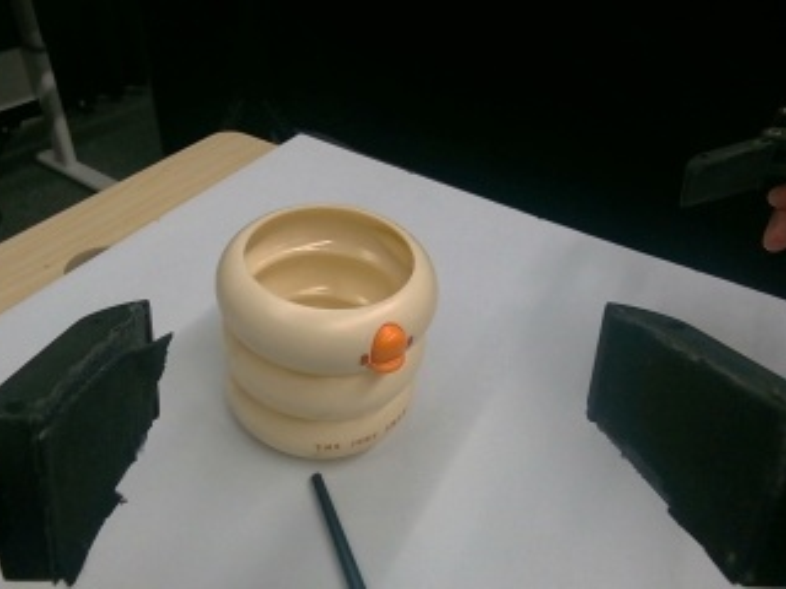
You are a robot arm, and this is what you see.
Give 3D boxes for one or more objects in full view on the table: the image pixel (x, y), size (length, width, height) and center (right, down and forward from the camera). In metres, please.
cream ceramic cup: [327, 310]; [0.095, 0.091, 0.099]; [-0.038, 0.022, 0.266] m

